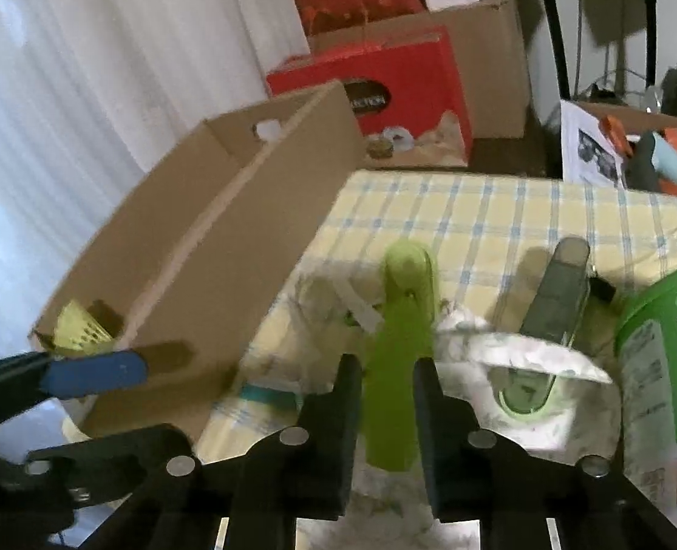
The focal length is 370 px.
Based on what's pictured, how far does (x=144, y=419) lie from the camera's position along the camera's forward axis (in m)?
0.20

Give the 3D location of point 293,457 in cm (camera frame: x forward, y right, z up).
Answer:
(7.5, -1.1, -4.0)

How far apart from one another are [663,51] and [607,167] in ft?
1.78

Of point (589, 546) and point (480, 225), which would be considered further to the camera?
point (480, 225)

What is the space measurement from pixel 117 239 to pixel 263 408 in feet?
0.92

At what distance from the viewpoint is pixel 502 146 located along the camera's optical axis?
1.991ft

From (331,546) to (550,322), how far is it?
16.3cm

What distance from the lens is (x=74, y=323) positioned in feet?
0.99

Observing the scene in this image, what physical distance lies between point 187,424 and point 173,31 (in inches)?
19.08

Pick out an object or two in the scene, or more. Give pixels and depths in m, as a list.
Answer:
- lime green clip (401, 328): 0.198 m
- grey clip (559, 285): 0.168 m

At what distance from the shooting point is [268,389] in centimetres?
25.1

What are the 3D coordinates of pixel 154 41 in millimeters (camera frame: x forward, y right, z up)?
(385, -259, 306)

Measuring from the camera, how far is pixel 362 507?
0.18 metres

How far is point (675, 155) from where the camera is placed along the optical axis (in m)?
0.38

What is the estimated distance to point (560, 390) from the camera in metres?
0.16

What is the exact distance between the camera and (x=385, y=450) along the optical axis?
0.17 m

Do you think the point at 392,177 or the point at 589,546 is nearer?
the point at 589,546

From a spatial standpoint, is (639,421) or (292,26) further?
(292,26)
